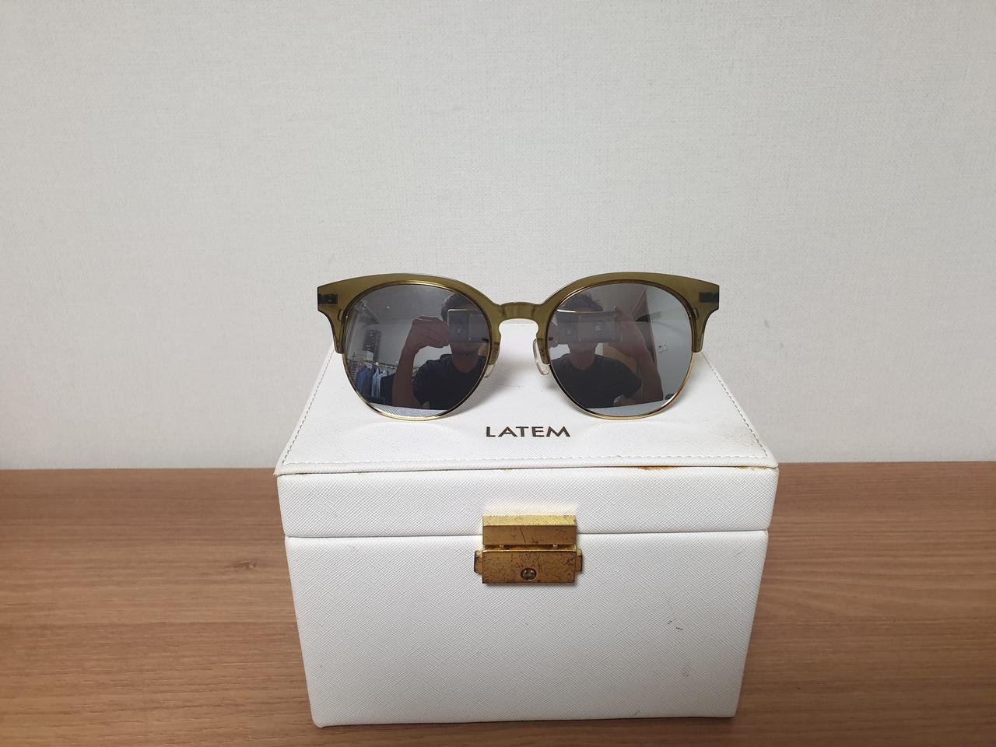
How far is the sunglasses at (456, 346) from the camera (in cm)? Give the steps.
Edges: (317, 310), (716, 310)
Physical size: about 18.2 cm
Size in pixels = 716 - 317 = 399 px
Focal length: about 750 px
Distance = focal length * physical size / size in pixels = 750 * 18.2 / 399 = 34.2 cm
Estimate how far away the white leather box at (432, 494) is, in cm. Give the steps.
Edges: (279, 516), (773, 516)
Physical size: about 21.6 cm
Size in pixels = 773 - 279 = 494 px
Distance = focal length * physical size / size in pixels = 750 * 21.6 / 494 = 32.8 cm
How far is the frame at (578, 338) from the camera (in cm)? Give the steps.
Edges: (317, 308), (717, 308)
Physical size: about 18.3 cm
Size in pixels = 717 - 317 = 400 px
Distance = focal length * physical size / size in pixels = 750 * 18.3 / 400 = 34.3 cm
